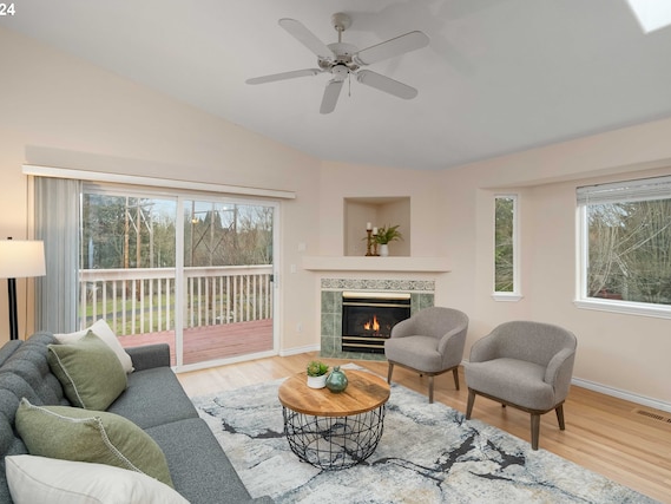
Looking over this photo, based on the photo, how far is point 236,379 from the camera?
3.86 metres

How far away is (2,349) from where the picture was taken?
201cm

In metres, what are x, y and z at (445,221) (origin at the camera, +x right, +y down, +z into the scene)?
(1.42, -0.40, 4.64)

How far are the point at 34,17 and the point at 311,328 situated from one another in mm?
4117

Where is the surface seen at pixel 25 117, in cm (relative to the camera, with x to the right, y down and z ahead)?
(-271, -117, 316)

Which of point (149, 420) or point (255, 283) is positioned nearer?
point (149, 420)

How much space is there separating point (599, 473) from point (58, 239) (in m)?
4.53

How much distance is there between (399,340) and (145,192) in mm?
3081

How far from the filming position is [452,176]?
4.55m

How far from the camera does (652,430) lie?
2798mm

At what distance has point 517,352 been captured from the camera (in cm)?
316

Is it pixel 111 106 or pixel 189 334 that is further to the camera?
pixel 189 334

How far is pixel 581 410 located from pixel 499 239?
1943 millimetres

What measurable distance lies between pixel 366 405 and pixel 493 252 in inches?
111

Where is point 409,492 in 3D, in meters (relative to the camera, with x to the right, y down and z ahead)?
(0.43, 1.38, 2.06)

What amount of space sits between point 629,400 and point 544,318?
104 cm

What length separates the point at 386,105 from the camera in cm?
322

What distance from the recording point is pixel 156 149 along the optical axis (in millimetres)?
3772

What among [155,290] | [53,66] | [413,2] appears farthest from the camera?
[155,290]

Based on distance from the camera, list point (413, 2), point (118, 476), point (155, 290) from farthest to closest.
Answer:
1. point (155, 290)
2. point (413, 2)
3. point (118, 476)

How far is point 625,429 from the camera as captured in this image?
2.82m

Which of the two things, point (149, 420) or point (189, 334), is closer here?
point (149, 420)

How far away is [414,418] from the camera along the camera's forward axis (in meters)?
2.95
